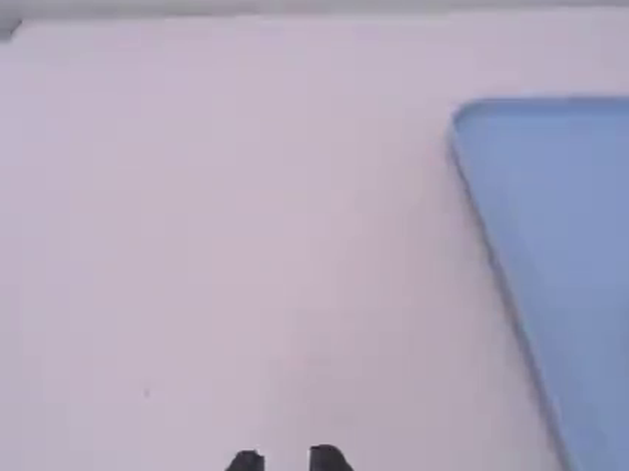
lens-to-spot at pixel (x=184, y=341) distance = 0.26 metres
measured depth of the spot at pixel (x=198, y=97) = 0.41 metres
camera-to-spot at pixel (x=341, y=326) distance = 0.27 metres
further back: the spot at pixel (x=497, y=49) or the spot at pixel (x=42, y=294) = The spot at pixel (x=497, y=49)
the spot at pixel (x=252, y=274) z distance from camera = 0.29 metres
